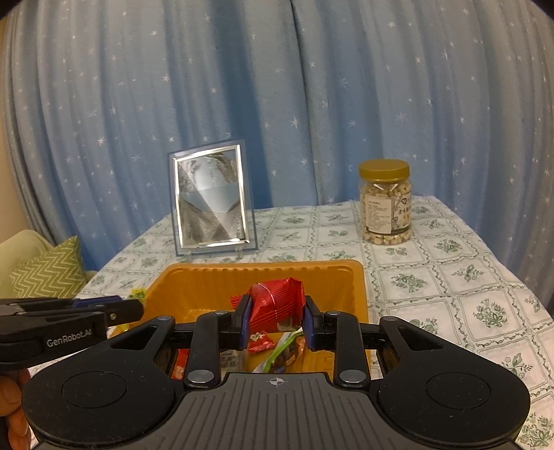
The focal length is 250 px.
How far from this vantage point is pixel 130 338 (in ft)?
0.238

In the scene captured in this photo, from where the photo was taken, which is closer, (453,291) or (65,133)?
(453,291)

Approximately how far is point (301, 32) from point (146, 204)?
0.744m

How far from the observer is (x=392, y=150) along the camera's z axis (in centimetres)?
62.2

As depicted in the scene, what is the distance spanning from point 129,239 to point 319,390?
1.037 m

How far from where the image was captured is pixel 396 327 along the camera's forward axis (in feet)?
0.262

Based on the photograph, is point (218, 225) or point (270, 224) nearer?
point (218, 225)

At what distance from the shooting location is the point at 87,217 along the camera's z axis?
939 millimetres

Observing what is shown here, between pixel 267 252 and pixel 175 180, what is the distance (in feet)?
0.792

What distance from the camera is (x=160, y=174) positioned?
775 millimetres

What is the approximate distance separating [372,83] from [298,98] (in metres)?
0.209

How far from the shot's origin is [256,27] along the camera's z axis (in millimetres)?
486

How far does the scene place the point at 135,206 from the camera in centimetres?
85.9

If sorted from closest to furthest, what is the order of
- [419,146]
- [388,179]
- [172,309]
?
[172,309], [388,179], [419,146]

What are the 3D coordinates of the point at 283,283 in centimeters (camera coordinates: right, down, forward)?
(0.4, 2.3, 13.3)

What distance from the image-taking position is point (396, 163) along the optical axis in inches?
16.29

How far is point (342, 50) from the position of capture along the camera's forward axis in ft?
1.773

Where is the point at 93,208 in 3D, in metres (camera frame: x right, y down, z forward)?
(-0.805, -0.137, 0.930)

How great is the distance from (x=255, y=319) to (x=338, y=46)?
2.342 feet

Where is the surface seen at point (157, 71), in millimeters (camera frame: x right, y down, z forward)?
(-360, -510, 606)

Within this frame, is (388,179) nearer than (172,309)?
No

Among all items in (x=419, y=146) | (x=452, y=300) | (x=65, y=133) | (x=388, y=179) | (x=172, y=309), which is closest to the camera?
(x=452, y=300)

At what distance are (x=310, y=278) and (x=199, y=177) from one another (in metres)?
0.315
